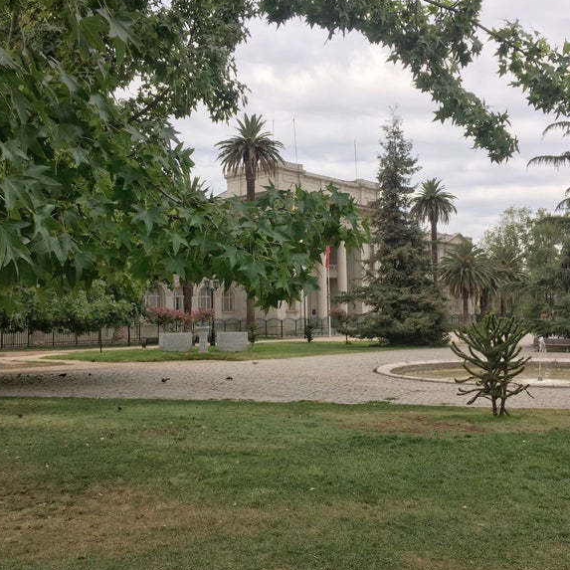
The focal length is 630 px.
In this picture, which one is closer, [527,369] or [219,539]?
[219,539]

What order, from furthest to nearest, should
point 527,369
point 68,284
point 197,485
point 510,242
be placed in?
point 510,242 > point 527,369 > point 197,485 > point 68,284

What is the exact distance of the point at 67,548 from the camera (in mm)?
4246

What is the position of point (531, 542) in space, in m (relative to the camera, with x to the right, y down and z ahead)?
(1.64, 1.71, 4.22)

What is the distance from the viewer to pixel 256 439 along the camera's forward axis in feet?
25.2

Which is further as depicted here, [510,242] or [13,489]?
[510,242]

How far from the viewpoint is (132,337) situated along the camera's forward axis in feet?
162

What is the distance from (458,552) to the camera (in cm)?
406

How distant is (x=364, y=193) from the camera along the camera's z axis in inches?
2616

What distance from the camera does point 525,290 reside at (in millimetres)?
33658

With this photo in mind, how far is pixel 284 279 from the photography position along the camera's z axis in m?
3.39

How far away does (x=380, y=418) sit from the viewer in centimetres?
927

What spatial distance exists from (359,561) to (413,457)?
277 cm

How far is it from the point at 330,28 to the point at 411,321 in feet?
109

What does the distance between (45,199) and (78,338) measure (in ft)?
149

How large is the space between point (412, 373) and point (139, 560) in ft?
54.7

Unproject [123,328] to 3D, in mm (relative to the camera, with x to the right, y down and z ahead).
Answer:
(-12160, 3305, 47912)

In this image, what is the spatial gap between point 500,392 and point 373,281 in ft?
103

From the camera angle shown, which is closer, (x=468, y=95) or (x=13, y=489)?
(x=468, y=95)

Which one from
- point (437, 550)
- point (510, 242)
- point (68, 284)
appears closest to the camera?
point (68, 284)

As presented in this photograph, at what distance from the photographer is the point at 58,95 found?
10.1 ft

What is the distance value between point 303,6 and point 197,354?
2338 cm

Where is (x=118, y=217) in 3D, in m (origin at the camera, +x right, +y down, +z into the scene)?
(-1.09, -0.44, 4.17)
